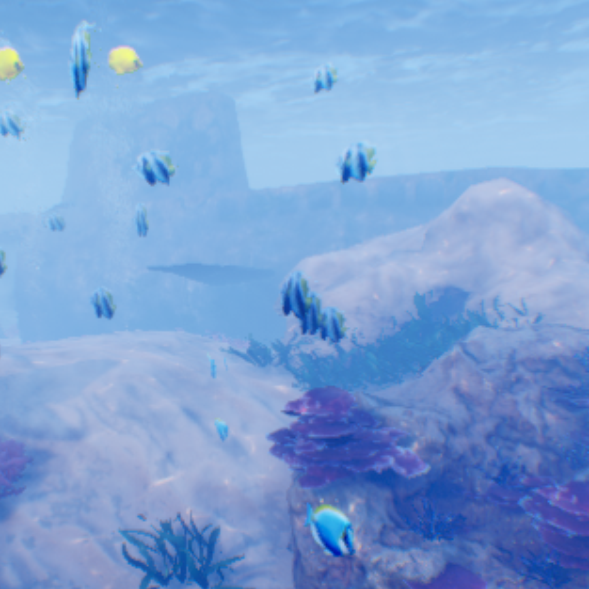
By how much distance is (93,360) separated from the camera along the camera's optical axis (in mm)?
12707

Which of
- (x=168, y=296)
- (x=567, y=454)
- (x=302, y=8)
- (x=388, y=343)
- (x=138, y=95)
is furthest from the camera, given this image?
(x=138, y=95)

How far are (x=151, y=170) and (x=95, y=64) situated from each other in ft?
78.9

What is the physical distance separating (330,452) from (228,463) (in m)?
3.34

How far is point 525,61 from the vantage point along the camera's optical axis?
3392 cm

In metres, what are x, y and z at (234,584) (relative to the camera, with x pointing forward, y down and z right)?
(8.57, 4.29, -0.91)

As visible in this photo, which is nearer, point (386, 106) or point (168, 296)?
point (168, 296)

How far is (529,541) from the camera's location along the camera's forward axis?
799 cm

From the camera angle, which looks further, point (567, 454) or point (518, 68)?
point (518, 68)

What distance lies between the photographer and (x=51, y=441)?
1014 cm

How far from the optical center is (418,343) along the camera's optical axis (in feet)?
43.6

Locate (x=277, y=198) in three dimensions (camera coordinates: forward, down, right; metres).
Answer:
(25.09, -3.83, -0.87)

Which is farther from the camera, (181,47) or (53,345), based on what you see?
(181,47)

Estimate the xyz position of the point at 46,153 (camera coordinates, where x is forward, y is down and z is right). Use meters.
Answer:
(59.02, -14.30, -25.43)

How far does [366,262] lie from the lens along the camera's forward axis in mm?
17996

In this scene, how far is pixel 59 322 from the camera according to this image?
84.4 ft

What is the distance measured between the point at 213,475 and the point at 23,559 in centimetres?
355

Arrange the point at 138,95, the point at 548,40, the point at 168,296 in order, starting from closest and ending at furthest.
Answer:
the point at 168,296, the point at 548,40, the point at 138,95

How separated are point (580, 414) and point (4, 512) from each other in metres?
9.04

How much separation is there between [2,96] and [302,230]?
21.2 metres

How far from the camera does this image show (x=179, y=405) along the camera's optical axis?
11811 mm

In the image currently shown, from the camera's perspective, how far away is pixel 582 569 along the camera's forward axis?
24.4ft

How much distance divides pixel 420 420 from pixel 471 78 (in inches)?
1261
